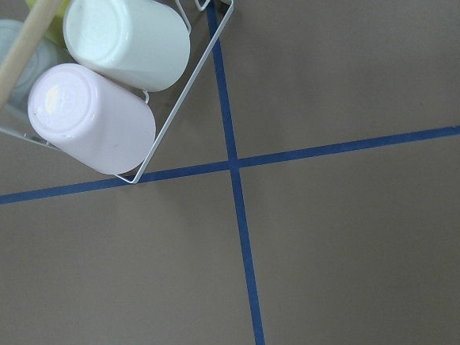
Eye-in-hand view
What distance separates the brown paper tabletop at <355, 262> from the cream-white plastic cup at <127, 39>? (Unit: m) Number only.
0.309
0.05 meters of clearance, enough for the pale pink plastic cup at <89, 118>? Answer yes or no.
No.
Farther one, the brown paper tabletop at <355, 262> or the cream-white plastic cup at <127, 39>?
brown paper tabletop
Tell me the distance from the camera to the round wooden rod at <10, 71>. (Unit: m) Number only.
0.250
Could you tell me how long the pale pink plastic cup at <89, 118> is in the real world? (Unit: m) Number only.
0.100
